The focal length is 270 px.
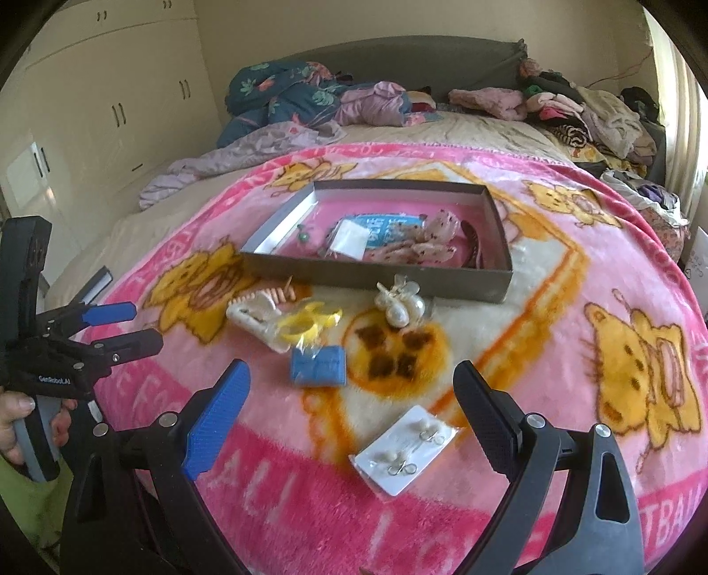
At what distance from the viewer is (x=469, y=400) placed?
0.304ft

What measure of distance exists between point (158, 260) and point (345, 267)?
399 mm

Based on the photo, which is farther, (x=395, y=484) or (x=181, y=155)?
(x=181, y=155)

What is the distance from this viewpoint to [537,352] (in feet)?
0.631

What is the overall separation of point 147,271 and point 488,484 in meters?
0.572

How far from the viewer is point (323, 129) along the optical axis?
1.005m

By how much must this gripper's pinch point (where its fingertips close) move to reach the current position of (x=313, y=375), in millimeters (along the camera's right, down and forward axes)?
(-31, 29, 72)

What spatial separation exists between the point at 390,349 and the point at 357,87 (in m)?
1.375

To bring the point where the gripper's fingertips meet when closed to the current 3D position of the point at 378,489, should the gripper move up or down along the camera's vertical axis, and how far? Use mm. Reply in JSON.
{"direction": "down", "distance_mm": 91}

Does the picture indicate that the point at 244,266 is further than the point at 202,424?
Yes

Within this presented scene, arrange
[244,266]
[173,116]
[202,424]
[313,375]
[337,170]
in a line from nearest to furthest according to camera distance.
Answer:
1. [202,424]
2. [313,375]
3. [244,266]
4. [337,170]
5. [173,116]

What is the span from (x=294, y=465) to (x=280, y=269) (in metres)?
0.208

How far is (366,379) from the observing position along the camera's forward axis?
8.40 inches

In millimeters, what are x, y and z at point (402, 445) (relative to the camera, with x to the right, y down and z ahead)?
(35, 105, 161)

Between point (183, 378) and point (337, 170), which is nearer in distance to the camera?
point (183, 378)

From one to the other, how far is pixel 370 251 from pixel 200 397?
27.6cm

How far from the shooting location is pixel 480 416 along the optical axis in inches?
3.22

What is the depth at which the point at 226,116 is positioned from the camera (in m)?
2.228

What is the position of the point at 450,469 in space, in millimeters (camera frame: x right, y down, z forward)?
(68, 122, 149)

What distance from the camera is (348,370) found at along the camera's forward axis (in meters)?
0.221

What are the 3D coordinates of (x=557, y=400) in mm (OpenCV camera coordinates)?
(164, 88, 158)

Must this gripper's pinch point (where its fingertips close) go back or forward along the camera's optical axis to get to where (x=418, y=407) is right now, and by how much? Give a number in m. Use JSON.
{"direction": "forward", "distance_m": 0.055}

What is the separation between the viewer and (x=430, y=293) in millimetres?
261

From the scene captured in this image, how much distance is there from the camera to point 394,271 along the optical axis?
0.255 metres

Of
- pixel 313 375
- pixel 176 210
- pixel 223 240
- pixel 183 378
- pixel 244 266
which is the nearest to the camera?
pixel 313 375

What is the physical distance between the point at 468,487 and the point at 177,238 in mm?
597

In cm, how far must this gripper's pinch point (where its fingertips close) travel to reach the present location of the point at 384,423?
8.6
